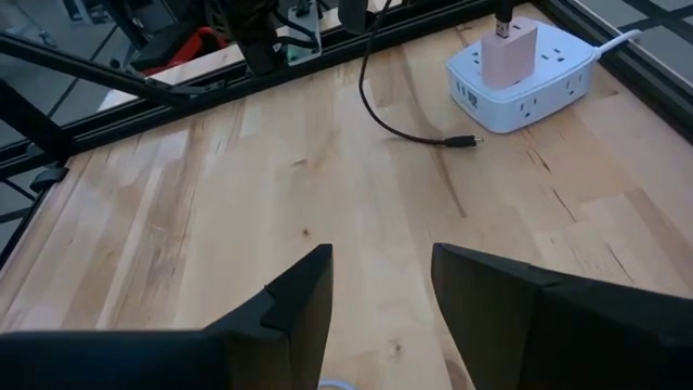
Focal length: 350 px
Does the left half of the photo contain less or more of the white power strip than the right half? Less.
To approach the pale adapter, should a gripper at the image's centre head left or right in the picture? Right.
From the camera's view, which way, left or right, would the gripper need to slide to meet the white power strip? Right.
